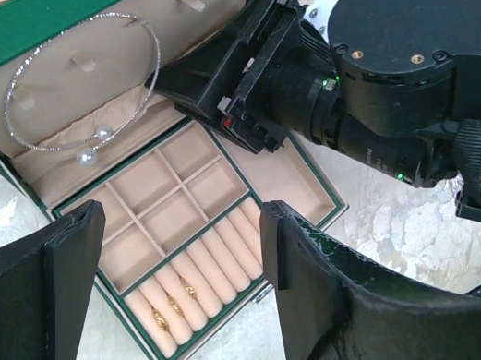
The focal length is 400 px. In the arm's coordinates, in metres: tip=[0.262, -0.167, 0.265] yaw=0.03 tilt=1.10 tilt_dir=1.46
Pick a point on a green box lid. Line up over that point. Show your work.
Green box lid: at (51, 0)
Going straight down, the gripper lands at: (135, 228)
Error right in the picture: about -0.059 m
Error up in the picture: about 0.096 m
Picture right, in the arm's axes = (cos(yaw), sin(yaw)) = (cos(0.03), sin(0.03)) = (1.000, 0.030)
Picture up, in the arm's axes = (-sin(yaw), cos(yaw)) = (-0.030, 1.000)
Move = error right * picture right + error up * picture up = -0.059 * (1.000, 0.030) + 0.096 * (-0.030, 1.000) = (-0.062, 0.094) m
Target = tip + move = (0.262, -0.167) + (-0.062, 0.094) = (0.200, -0.073) m
Distance to move = sqrt((-0.062)^2 + 0.094^2) = 0.113 m
Lined up before moving (within 0.02 m)? 0.113 >= 0.02, so no
